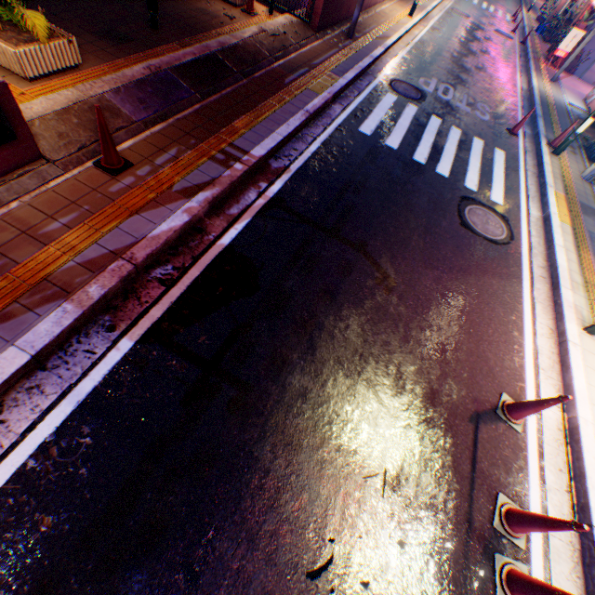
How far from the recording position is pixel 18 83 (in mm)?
4652

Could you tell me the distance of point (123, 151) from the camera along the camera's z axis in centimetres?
471

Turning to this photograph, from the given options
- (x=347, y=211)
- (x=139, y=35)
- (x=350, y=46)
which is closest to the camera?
(x=347, y=211)

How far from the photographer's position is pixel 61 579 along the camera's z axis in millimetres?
2332

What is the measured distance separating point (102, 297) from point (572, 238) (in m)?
9.47

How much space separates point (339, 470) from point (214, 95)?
23.7ft

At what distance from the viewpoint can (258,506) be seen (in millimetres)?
2904

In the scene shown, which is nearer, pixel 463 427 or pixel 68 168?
pixel 463 427

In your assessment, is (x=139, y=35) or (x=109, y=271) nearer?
(x=109, y=271)

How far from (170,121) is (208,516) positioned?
239 inches

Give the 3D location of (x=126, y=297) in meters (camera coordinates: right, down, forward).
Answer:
(-2.10, 0.01, 3.65)

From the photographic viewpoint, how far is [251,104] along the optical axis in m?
6.46

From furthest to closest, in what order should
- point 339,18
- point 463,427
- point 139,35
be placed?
point 339,18, point 139,35, point 463,427

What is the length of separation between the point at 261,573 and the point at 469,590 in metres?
2.13

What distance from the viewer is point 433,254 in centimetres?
567

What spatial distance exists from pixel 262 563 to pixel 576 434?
444cm

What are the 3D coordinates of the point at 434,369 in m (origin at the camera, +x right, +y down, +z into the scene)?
(1.97, 1.04, 4.28)

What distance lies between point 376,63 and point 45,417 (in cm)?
1315

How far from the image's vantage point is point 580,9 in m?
19.9

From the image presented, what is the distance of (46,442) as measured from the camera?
2750 mm

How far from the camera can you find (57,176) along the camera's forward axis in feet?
13.5

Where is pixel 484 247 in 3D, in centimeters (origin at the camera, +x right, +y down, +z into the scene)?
(392, -104, 622)

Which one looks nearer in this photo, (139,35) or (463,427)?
(463,427)
